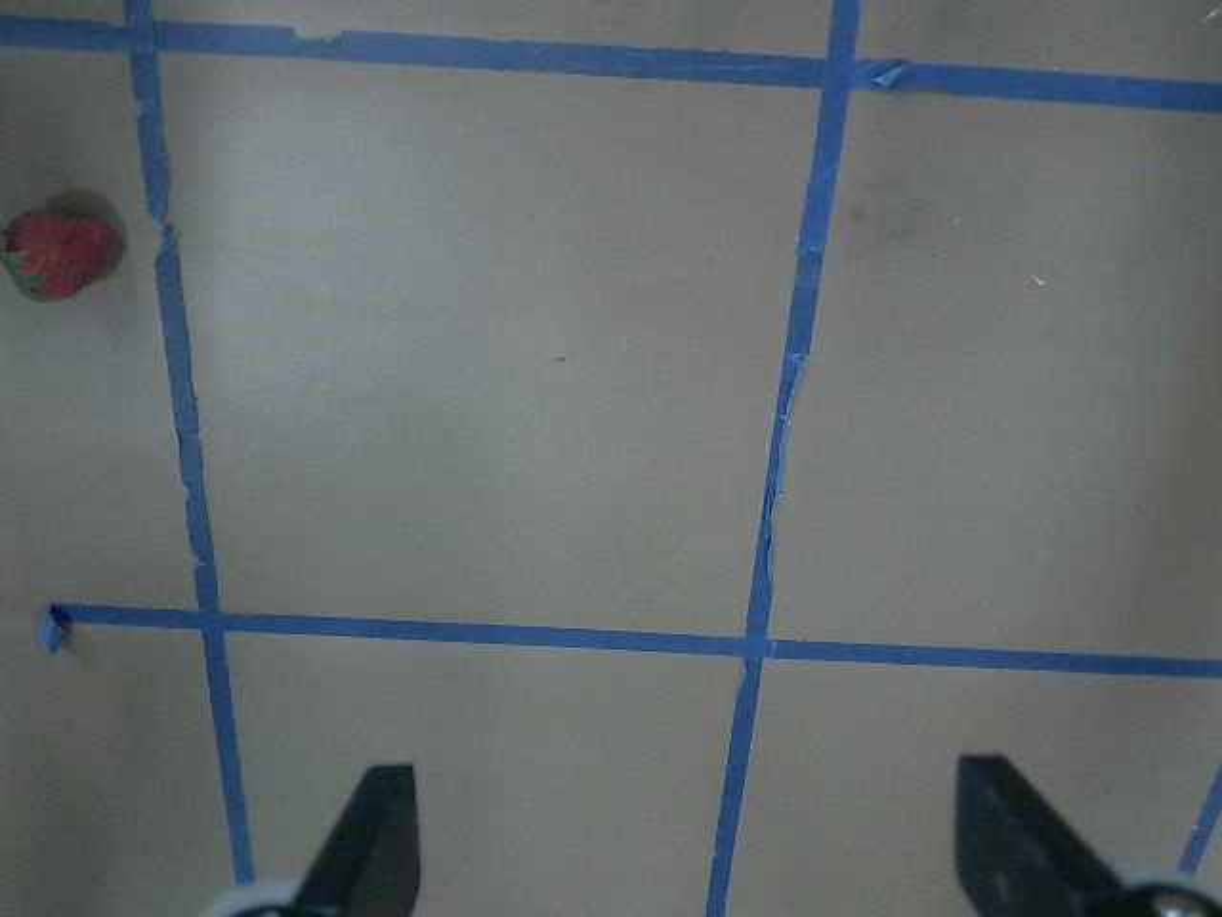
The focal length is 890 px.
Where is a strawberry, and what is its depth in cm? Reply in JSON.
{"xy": [58, 253], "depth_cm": 31.5}
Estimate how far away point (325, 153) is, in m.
0.322
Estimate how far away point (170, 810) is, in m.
0.438
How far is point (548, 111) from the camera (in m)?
0.316
